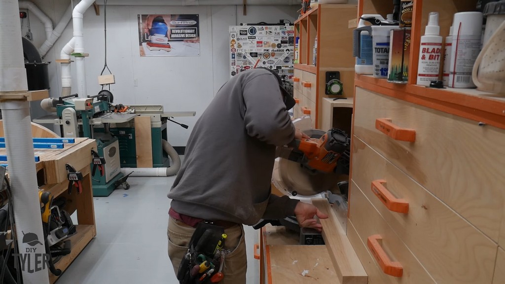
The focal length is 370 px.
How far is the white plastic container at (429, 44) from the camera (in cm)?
81.0
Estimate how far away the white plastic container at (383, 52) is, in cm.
103.9
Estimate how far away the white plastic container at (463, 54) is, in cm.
72.8
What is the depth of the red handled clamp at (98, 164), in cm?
274.6
